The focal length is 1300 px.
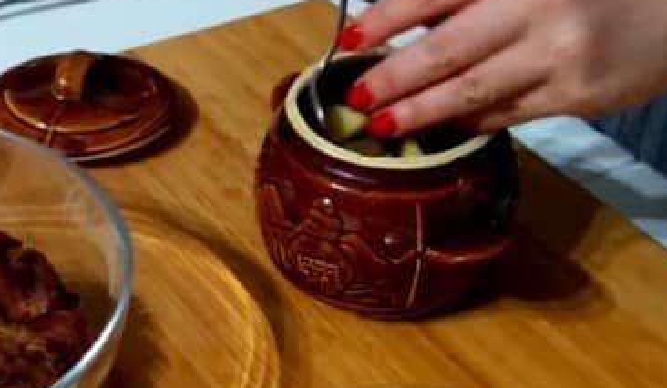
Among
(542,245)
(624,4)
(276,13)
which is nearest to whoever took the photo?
(624,4)

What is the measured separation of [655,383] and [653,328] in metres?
0.05

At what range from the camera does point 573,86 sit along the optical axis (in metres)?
0.76

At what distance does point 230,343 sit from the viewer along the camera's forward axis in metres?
0.80

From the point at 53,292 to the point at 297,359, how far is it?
156 millimetres

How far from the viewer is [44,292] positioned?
2.38 ft

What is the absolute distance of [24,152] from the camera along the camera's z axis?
0.84 m

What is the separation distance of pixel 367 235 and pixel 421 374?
3.7 inches

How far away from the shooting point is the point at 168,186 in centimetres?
93

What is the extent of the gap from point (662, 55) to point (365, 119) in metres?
0.18

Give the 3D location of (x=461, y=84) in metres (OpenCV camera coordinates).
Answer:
(0.08, -0.06, 0.76)

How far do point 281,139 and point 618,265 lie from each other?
25 centimetres

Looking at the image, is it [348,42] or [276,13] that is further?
[276,13]

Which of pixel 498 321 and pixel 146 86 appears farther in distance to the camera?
pixel 146 86

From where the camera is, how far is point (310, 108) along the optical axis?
809 mm

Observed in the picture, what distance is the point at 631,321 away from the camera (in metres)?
0.83

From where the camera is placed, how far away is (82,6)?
1132mm

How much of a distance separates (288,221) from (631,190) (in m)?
0.29

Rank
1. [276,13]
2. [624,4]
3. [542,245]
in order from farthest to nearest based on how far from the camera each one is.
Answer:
[276,13]
[542,245]
[624,4]

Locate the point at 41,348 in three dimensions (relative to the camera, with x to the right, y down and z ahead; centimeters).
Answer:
(-15, 8, 68)

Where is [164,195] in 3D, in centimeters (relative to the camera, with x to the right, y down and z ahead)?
(-12, 0, 93)

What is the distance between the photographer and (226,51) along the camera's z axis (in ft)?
3.51
